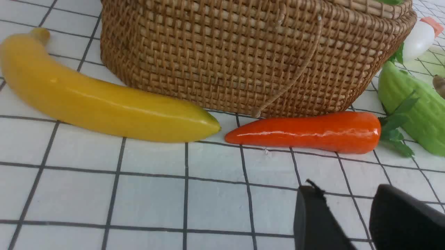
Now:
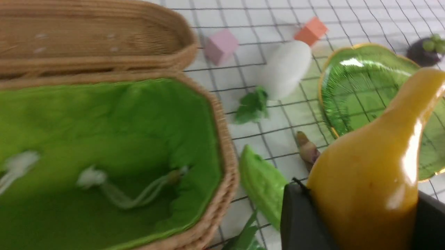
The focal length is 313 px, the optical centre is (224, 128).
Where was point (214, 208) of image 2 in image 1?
[398, 9]
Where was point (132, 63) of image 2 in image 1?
out of view
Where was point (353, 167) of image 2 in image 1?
out of view
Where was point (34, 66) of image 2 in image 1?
out of view
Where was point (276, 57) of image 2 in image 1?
hidden
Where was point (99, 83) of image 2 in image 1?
out of view
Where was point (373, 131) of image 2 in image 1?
out of view
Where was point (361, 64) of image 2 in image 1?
out of view
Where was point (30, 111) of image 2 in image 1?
out of view
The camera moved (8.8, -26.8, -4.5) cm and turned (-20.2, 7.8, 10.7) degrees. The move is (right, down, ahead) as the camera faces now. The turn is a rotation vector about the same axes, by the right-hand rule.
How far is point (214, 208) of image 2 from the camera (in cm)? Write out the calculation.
Same point in image 1: (398, 9)
Lens distortion: small
Without the rotation = (398, 9) rotated by (20.2, -7.8, -10.7) degrees = (341, -164)
Shift in y = -164 − 208 = -372 px
Pixels from centre = -164 − 128 = -292 px
Depth = (focal length × move down − pixels from centre × move ahead) ÷ shift = (313 × (-26.8) − (-292) × (-4.5)) ÷ (-372) = (-8388.4 − 1314) ÷ (-372) = -9702.4 ÷ (-372) = 26.1 cm
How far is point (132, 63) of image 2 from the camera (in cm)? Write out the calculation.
Same point in image 1: out of view, so can't triangulate
Depth by eye ≈ 34.4 cm
